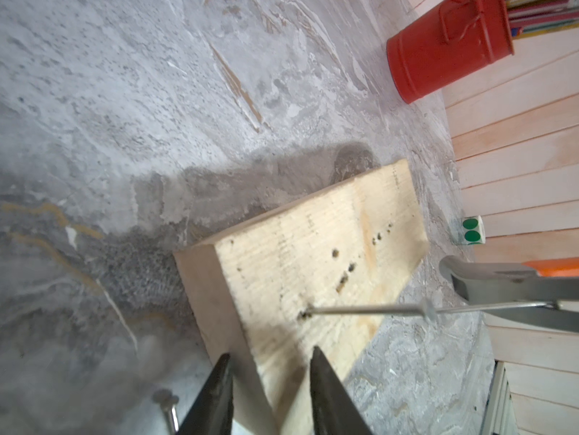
Tell me how the hand must move, in its own frame, to be at the pale rectangular wooden block near (337, 248).
3.3 centimetres right, 2.2 centimetres up and 4.1 centimetres forward, gripper frame.

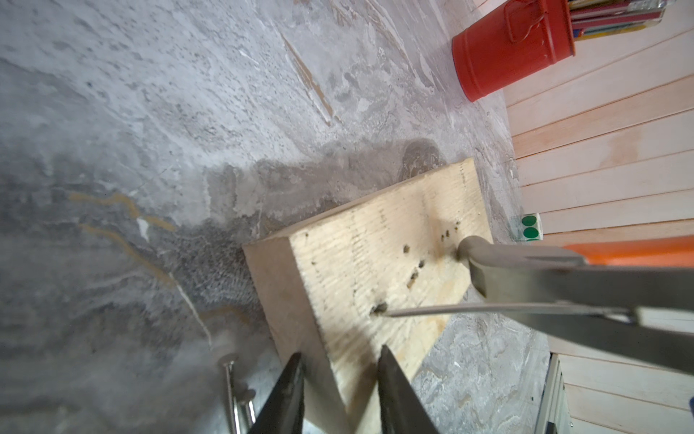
Tell me how the hand must move, in its own frame, to be at the pale rectangular wooden block near (369, 254).
1.2 centimetres right, 3.1 centimetres up and 2.3 centimetres forward, gripper frame.

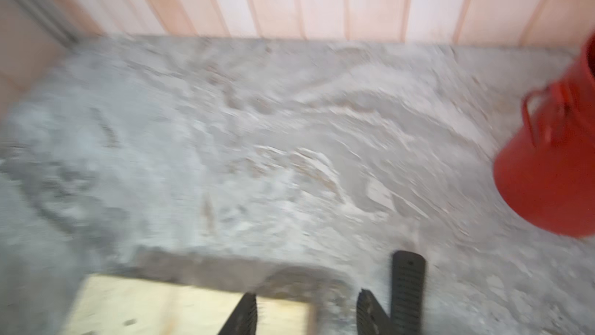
Tell me how the hand must move, in its own frame, to be at the wooden block near (156, 314).
12.4 centimetres left, 10.1 centimetres down and 6.4 centimetres forward, gripper frame.

